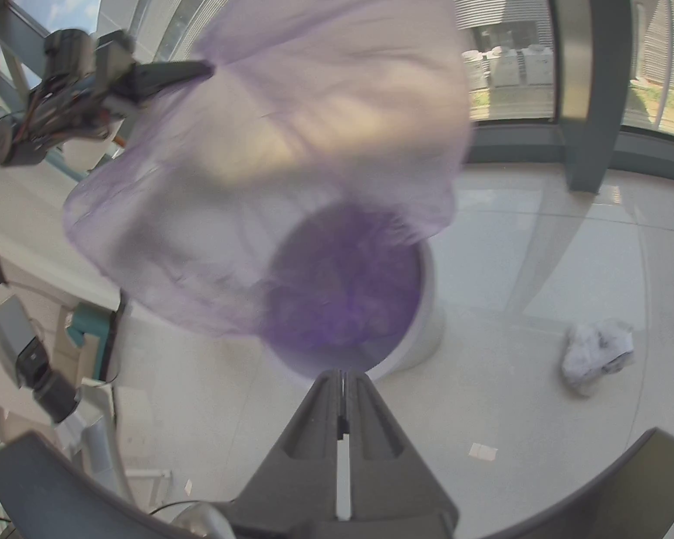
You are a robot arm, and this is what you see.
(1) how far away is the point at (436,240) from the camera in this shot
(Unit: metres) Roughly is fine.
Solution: 0.42 metres
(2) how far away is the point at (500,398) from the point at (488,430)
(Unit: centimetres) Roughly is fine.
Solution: 5 centimetres
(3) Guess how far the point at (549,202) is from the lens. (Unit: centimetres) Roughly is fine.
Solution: 31 centimetres
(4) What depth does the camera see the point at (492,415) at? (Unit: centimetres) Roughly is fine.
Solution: 26 centimetres
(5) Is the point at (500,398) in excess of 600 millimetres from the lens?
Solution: no
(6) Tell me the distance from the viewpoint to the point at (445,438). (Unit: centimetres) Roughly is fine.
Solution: 29 centimetres
